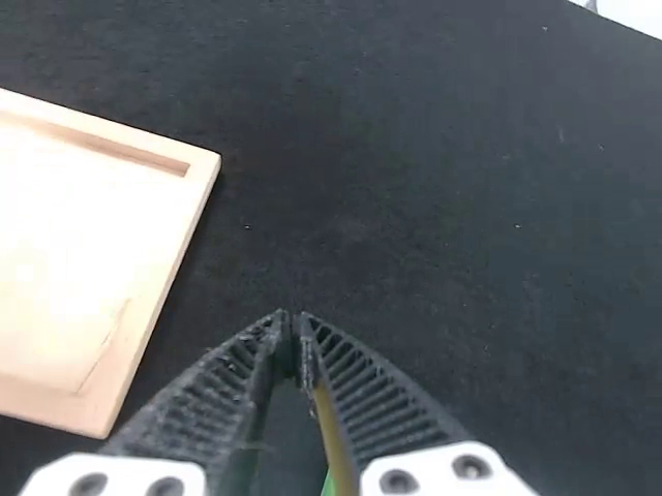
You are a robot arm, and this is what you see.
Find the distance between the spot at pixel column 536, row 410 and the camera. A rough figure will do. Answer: 19 cm
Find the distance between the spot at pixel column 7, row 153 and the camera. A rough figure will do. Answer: 19 cm
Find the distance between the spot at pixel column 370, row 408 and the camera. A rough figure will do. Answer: 9 cm
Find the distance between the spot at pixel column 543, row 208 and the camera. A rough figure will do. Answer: 24 cm
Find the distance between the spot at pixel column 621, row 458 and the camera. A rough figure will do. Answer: 19 cm
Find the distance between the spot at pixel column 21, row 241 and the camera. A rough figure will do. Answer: 17 cm
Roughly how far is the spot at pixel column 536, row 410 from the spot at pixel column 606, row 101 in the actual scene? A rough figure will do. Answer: 21 cm
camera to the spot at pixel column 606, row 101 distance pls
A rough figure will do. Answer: 30 cm
